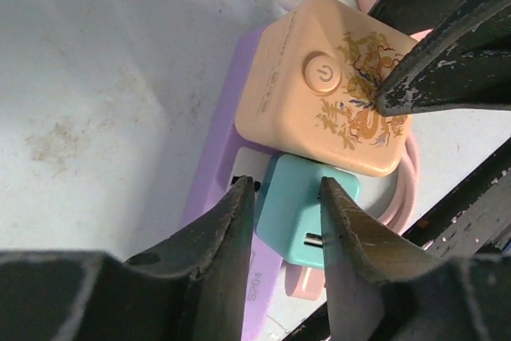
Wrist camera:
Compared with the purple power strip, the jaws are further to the right in the image.
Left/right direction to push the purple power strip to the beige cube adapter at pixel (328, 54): right.
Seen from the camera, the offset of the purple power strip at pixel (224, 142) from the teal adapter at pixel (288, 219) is 1.2 inches left, 1.2 inches up and 1.2 inches forward.
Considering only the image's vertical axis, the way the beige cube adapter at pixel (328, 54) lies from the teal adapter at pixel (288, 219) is up.
